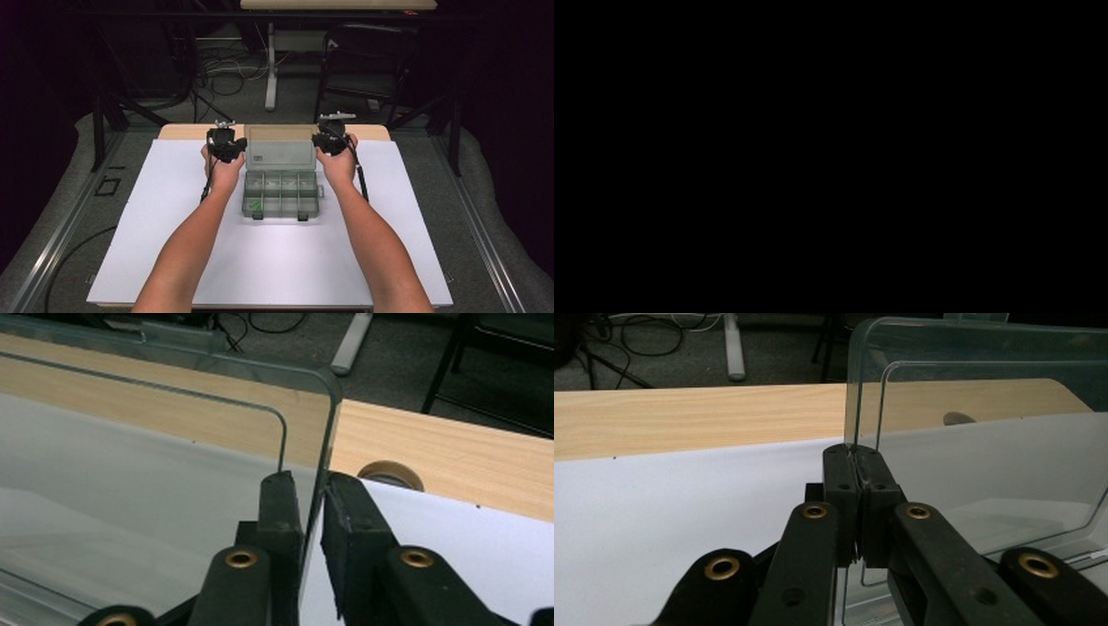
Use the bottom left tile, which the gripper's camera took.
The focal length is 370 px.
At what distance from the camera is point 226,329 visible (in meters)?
1.514

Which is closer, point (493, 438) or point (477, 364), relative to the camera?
point (493, 438)

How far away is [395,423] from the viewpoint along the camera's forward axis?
0.310m

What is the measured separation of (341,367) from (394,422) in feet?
3.378

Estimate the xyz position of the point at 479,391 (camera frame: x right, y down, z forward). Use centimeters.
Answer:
(67.5, -25.8, 122.4)

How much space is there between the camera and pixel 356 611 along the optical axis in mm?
78

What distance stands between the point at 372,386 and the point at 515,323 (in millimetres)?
548

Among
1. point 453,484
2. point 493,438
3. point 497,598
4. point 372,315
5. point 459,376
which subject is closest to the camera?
point 497,598

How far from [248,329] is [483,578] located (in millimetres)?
1469

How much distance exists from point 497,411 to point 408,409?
0.272 metres

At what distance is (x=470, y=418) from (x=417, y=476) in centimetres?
101.5

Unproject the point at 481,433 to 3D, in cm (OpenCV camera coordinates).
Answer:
(16.6, -2.9, 29.7)

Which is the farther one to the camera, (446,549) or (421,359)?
(421,359)

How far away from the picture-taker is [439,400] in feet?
3.949

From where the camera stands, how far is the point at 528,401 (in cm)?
118.3

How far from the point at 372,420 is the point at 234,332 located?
1.319 metres

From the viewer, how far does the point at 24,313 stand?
46.39 inches

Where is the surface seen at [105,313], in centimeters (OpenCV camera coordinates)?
(-64.4, -58.5, 139.1)

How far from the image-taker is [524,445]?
0.288 m

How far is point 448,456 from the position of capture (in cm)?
28.6

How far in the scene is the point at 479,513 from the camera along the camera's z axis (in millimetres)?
223

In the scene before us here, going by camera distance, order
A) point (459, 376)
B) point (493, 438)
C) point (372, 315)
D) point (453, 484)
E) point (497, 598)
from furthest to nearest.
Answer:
point (372, 315), point (459, 376), point (493, 438), point (453, 484), point (497, 598)
